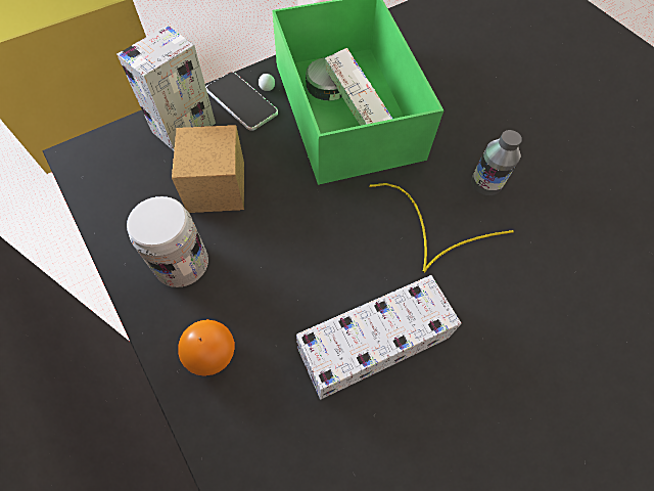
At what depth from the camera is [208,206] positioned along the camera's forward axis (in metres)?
0.73

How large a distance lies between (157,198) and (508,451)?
561 millimetres

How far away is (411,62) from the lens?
0.77 metres

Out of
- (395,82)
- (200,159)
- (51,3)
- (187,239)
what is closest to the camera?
(187,239)

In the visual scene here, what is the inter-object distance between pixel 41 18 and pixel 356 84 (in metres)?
1.26

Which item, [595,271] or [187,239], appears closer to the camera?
[187,239]

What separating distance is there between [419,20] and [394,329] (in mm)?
722

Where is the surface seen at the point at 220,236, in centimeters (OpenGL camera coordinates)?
(-16.9, 1.4, -72.7)

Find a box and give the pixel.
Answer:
(168,83)

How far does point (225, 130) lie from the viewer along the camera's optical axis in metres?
0.71

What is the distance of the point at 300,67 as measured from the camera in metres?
0.91

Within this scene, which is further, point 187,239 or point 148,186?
point 148,186

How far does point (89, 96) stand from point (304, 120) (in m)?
1.33

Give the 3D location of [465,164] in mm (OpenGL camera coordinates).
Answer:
(244, 143, -807)

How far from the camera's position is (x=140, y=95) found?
729mm

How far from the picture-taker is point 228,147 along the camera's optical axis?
27.19 inches

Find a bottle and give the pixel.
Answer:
(497, 164)

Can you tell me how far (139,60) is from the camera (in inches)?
26.40

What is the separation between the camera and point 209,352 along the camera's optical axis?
0.58 metres
